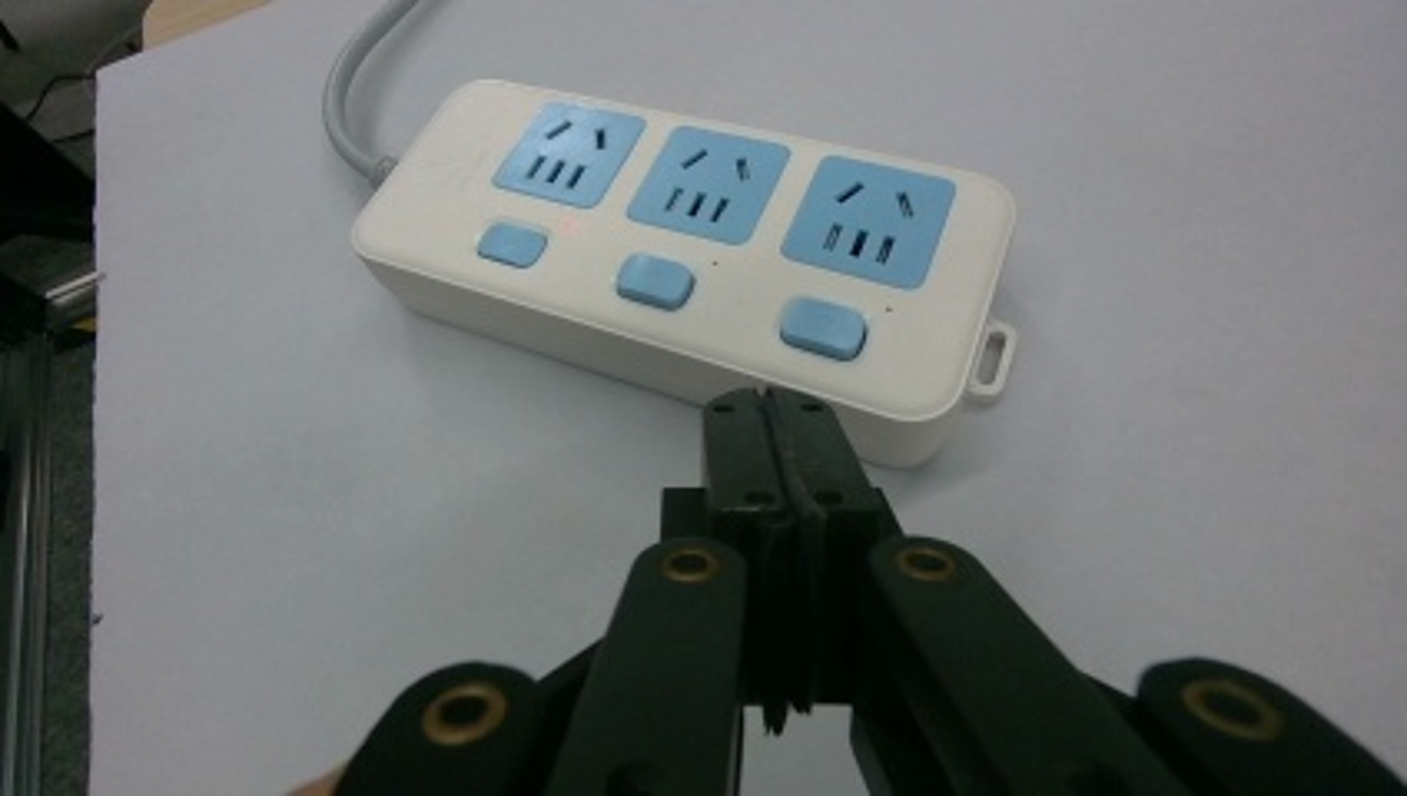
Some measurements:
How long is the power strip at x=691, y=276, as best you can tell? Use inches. ~6.9 inches
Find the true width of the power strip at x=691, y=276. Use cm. ~7.2 centimeters
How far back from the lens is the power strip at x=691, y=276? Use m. ~0.171 meters
